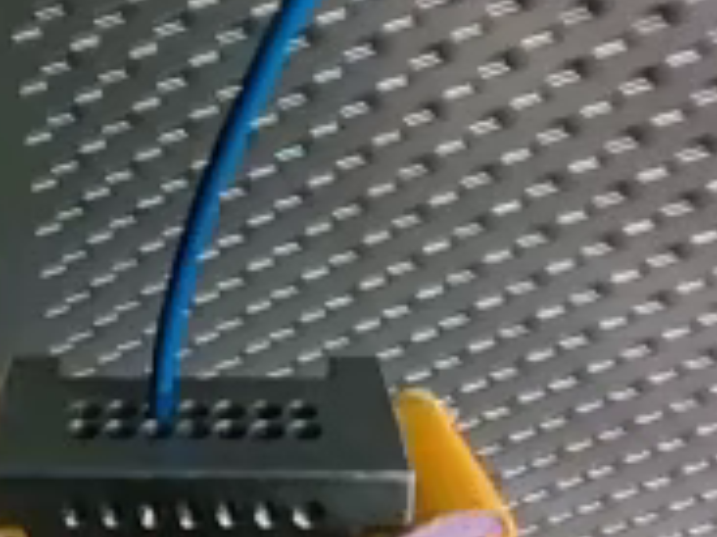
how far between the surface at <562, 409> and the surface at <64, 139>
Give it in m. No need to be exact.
The distance is about 0.21 m.
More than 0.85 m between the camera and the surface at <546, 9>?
No
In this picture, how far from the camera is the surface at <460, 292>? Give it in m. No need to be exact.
0.42 m, roughly.
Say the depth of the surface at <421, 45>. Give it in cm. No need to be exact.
Its depth is about 36 cm.
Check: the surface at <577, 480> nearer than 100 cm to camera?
Yes
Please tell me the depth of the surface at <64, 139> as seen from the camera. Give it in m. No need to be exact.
The camera is 0.40 m from the surface at <64, 139>.
